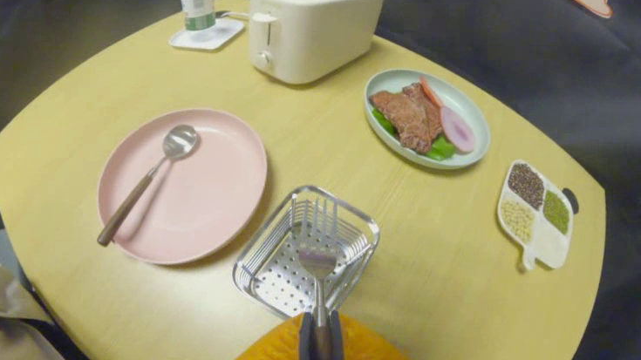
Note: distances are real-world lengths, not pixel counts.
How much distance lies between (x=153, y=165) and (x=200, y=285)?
180 millimetres

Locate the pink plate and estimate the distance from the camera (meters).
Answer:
[182,185], 0.309 meters

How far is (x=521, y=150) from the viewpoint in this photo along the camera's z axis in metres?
0.410

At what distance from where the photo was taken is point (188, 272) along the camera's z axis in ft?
0.846

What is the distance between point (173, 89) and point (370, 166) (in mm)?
340

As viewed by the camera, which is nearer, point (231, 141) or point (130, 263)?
point (130, 263)

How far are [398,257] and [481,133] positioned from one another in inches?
10.29

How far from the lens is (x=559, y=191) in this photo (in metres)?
0.344

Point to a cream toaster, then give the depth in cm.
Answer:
(311, 27), 31.3 cm

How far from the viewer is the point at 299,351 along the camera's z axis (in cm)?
9.2

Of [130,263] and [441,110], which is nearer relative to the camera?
[130,263]

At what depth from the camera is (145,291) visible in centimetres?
24.0

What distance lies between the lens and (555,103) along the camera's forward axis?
418mm

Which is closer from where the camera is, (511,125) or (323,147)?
(323,147)

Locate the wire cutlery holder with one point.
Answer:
[281, 272]

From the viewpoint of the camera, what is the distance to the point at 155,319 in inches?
8.91

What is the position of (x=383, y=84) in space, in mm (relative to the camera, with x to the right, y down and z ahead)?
(97, -173, 421)

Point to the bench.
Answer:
[442, 288]

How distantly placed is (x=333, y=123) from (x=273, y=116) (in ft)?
0.275

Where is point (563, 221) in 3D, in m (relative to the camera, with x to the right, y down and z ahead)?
(0.375, 0.063, 0.316)

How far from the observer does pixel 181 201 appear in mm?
298

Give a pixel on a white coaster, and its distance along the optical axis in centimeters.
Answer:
[207,35], 46.9 centimeters
